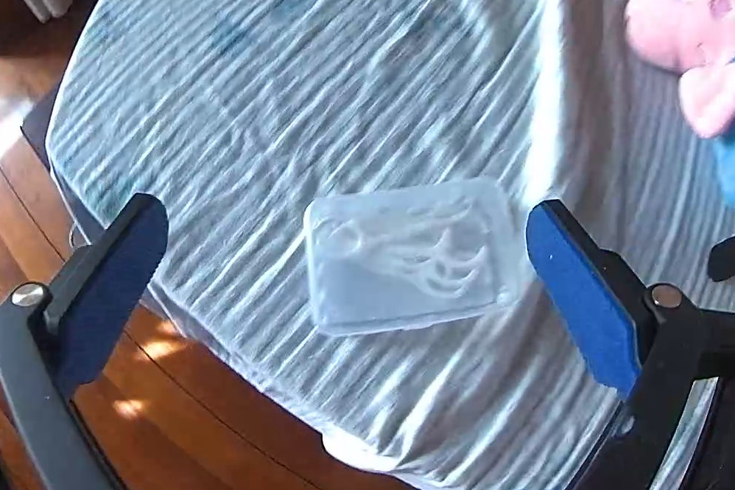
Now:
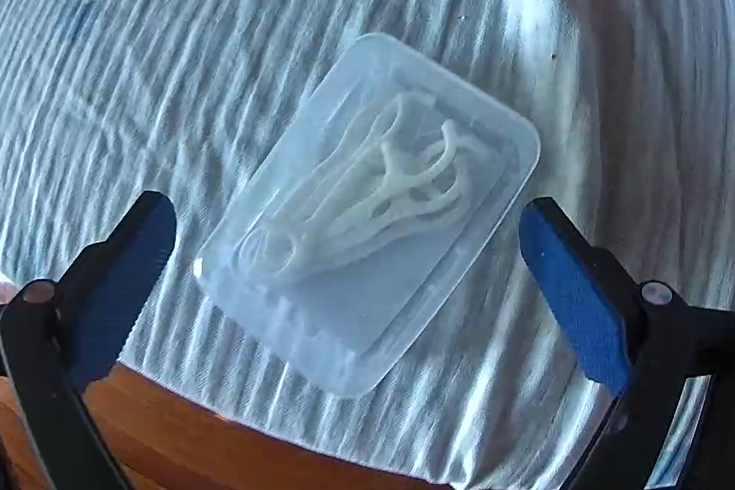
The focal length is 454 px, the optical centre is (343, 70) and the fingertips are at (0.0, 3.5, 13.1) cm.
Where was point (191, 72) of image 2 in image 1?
[315, 116]
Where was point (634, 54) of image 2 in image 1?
[600, 208]
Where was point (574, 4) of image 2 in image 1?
[573, 165]
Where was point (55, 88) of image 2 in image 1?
[195, 81]
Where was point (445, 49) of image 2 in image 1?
[486, 165]
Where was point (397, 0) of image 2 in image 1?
[467, 123]
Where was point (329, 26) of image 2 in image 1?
[419, 124]
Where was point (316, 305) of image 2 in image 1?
[346, 281]
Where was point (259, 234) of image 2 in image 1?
[338, 222]
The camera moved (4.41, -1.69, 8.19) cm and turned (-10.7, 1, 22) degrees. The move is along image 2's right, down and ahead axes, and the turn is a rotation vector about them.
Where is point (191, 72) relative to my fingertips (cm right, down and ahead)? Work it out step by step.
In image 1: (315, 116)
Lens distortion: small
Corrected for the turn = (315, 116) rotated by (10.7, -1, -22) degrees = (310, 42)
Disparity in x = 310 - 191 = 119 px
Pixels from centre = 310 - 343 = -33 px
Depth = (focal length * move right - pixels from centre * move ahead) / disparity = (454 * 4.41 - (-33) * 8.19) / 119 = (2002.14 - (-270.27)) / 119 = 2272.41 / 119 = 19.1 cm
Right of the camera: about -6.7 cm
Down from the camera: about 0.1 cm
Offset = (right, down, depth) - fingertips = (-6.7, 0.1, 19.1) - (0.0, 3.5, 13.1) = (-6.7, -3.4, 6.0) cm
Is that point where the fingertips would close? no
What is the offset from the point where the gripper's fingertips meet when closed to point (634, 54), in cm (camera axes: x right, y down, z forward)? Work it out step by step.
In image 1: (600, 208)
Lens distortion: too large to triangulate
Depth: about 15.3 cm
Right of the camera: about 11.5 cm
Down from the camera: about -0.7 cm
Offset = (right, down, depth) - fingertips = (11.5, -0.7, 15.3) - (0.0, 3.5, 13.1) = (11.5, -4.2, 2.2) cm
Is that point where the fingertips would close? no
